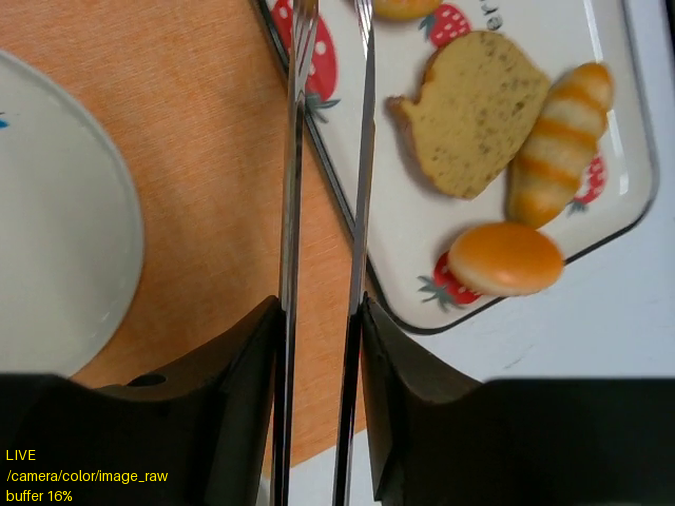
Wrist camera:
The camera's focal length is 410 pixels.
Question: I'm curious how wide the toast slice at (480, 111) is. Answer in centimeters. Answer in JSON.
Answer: {"estimate_cm": 10.8}

